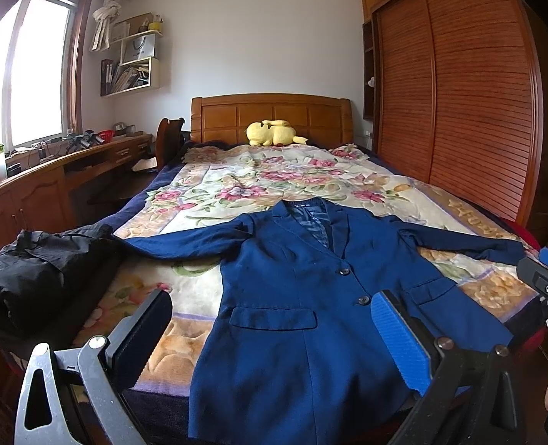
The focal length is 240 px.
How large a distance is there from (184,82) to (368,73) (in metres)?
1.683

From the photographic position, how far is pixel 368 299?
35.5 cm

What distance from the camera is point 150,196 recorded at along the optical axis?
0.913m

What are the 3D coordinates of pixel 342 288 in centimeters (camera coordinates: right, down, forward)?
(12.3, 11.9, 40.4)

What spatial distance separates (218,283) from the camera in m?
0.432

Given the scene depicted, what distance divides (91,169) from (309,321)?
4.832 ft

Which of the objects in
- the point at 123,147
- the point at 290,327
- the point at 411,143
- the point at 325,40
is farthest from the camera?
the point at 325,40

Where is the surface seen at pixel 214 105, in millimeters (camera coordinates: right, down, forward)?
(-511, -1014, 1833)

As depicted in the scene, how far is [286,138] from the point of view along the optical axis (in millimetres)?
1717

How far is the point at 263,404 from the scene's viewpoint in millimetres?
195

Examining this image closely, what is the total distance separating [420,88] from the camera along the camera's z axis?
1058 mm

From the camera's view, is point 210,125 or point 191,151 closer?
point 191,151

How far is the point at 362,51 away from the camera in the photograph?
172.4 centimetres

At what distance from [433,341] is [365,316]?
289mm

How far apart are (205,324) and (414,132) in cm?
149.6

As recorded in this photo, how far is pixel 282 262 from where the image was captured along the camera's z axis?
474 millimetres

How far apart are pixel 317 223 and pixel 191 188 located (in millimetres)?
645

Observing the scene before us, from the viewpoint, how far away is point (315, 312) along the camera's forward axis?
13.70 inches

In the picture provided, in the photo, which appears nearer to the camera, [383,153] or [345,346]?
[345,346]

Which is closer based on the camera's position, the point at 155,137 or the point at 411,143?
the point at 411,143

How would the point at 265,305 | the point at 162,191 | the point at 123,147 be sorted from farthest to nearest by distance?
the point at 123,147 > the point at 162,191 > the point at 265,305

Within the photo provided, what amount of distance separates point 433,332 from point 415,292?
11.1 cm

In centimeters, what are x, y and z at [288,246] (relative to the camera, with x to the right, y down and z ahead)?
(3.5, 5.7, 54.9)
